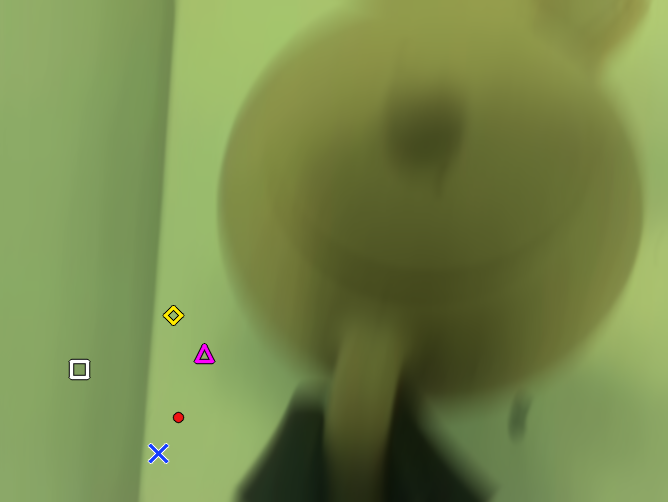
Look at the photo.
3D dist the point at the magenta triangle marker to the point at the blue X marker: 2 inches.
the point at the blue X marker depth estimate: 11 inches.
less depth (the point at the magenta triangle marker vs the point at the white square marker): The point at the magenta triangle marker.
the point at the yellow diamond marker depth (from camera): 11 inches.
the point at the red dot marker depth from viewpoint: 10 inches.
